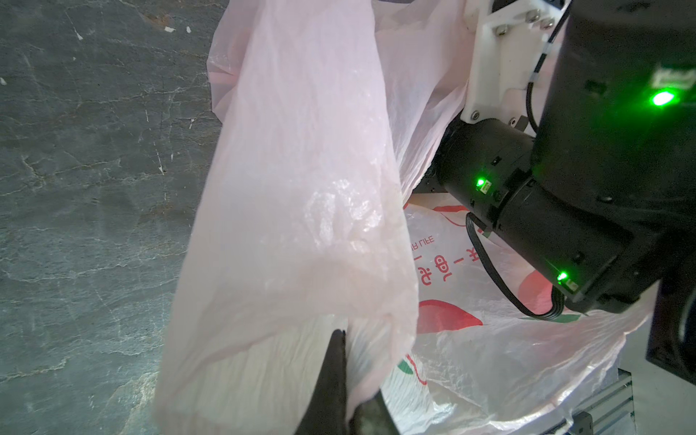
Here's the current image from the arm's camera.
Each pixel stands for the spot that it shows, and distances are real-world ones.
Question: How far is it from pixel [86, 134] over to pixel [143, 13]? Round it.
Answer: 10 centimeters

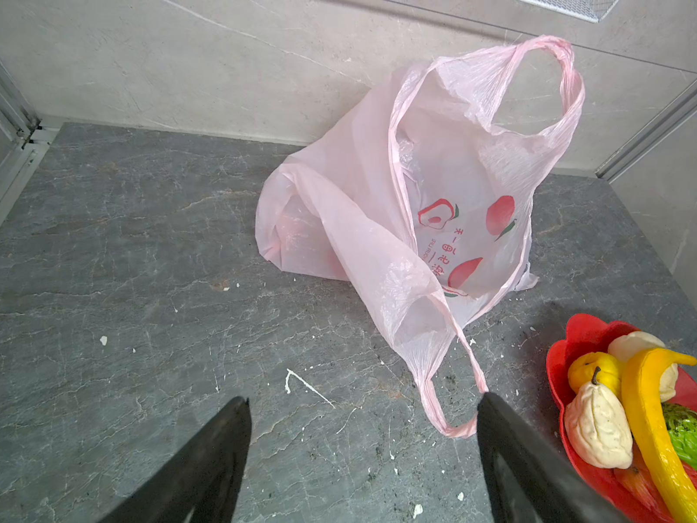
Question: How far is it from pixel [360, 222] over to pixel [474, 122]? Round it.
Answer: 17 centimeters

